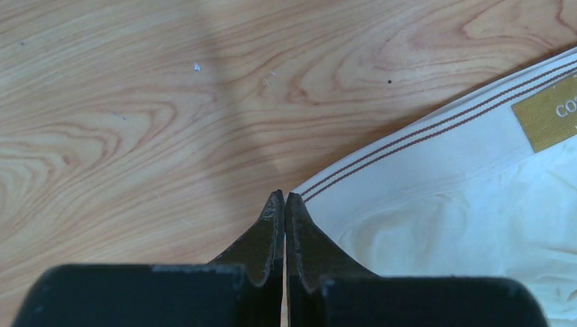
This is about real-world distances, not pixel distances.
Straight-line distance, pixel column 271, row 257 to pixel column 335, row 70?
Around 9.3 centimetres.
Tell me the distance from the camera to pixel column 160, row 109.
Around 15.2 centimetres.
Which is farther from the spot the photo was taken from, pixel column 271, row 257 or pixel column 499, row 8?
Pixel column 499, row 8.
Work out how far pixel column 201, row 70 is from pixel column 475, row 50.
Around 11.6 centimetres.
